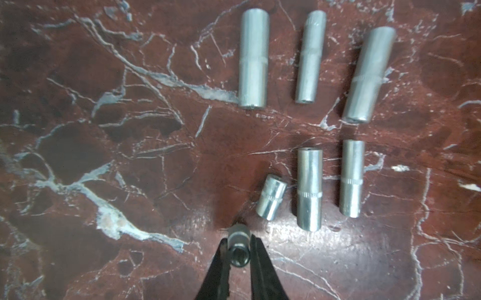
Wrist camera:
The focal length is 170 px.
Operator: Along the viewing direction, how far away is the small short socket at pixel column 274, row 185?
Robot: About 0.10m
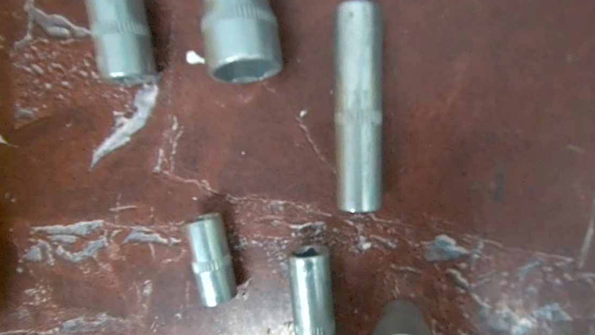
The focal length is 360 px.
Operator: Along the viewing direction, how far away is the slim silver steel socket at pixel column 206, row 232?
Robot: About 0.10m
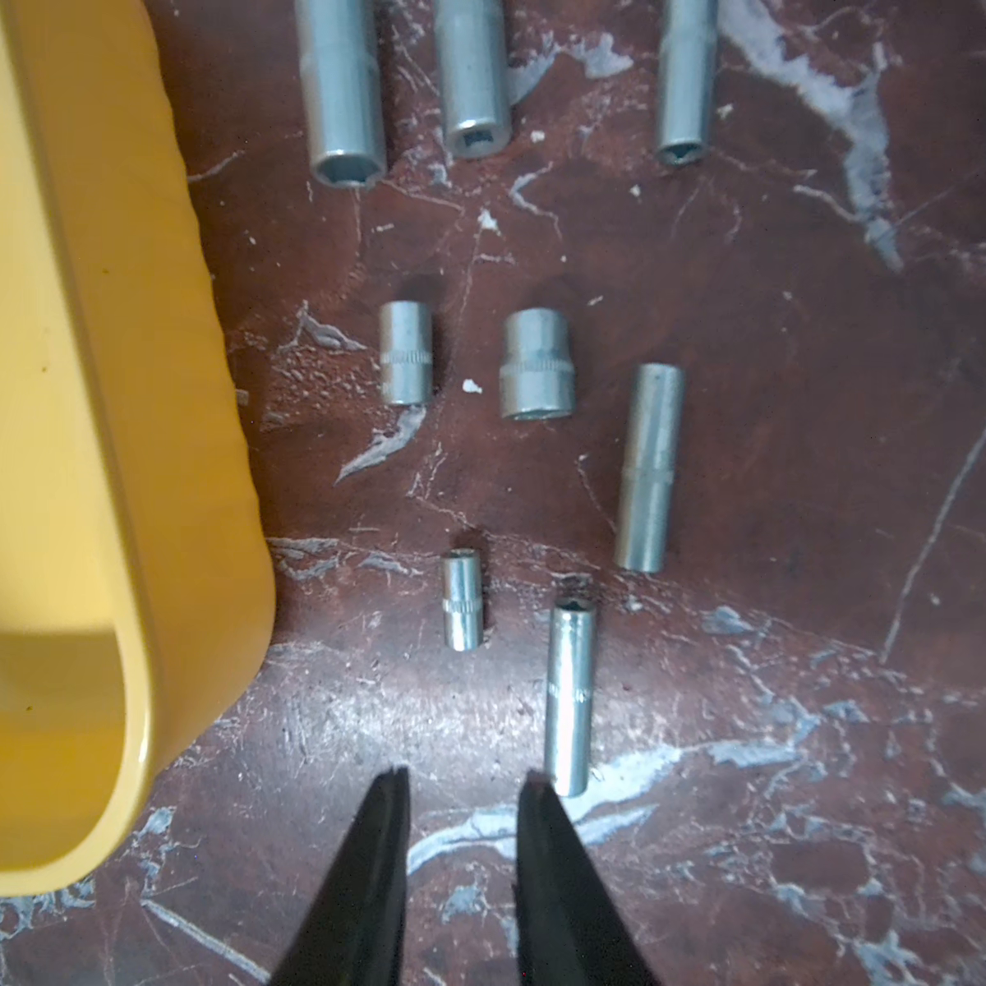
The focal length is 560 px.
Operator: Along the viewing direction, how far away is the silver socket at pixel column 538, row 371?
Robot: About 0.13m
